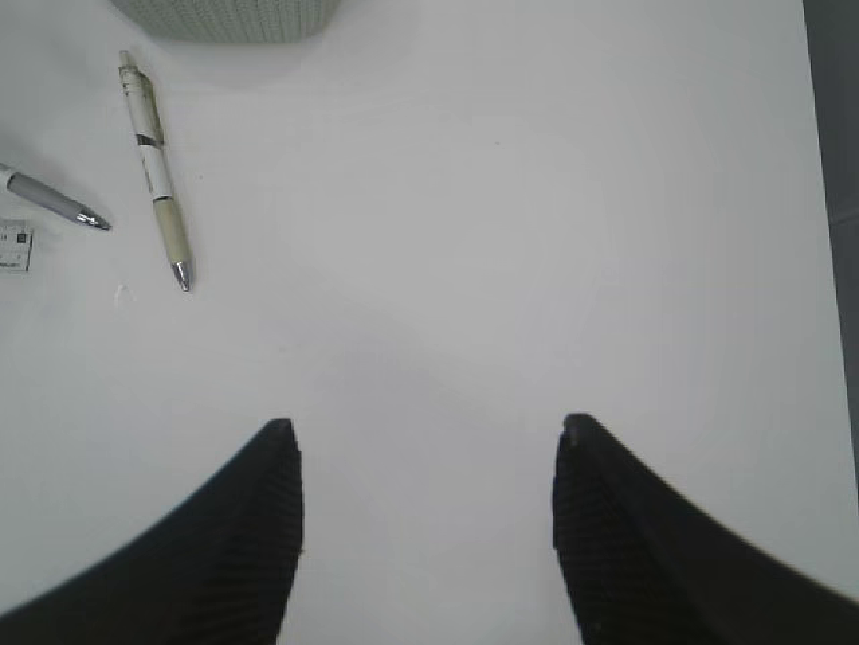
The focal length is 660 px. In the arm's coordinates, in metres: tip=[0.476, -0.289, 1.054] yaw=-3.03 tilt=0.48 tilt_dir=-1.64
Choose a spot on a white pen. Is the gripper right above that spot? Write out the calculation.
White pen: pixel (136, 81)
Spot straight below the gripper: (372, 361)
Gap right in the picture ~ -0.139 m
Gap up in the picture ~ 0.167 m
Picture right, in the arm's axes = (cos(yaw), sin(yaw)) = (cos(-3.03), sin(-3.03)) = (-0.994, -0.111)
Picture up, in the arm's axes = (-sin(yaw), cos(yaw)) = (0.111, -0.994)
Move = gap right * picture right + gap up * picture up = -0.139 * (-0.994, -0.111) + 0.167 * (0.111, -0.994) = (0.157, -0.151) m
New position = tip + move = (0.476, -0.289) + (0.157, -0.151) = (0.633, -0.440) m
Length of the move = sqrt(0.157**2 + (-0.151)**2) = 0.218 m
Lined up (within 0.02 m)? 0.218 >= 0.02, so no
